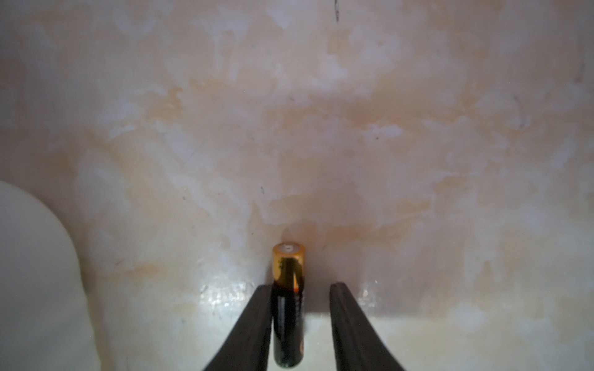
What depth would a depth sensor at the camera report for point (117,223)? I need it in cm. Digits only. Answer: 9.6
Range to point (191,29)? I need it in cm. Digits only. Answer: 8.6
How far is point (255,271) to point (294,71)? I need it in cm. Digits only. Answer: 8.6
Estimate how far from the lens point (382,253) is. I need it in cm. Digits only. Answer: 9.7
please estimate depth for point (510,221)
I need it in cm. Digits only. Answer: 9.4
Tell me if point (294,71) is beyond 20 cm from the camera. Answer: No
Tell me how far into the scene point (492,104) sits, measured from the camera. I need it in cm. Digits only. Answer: 8.8
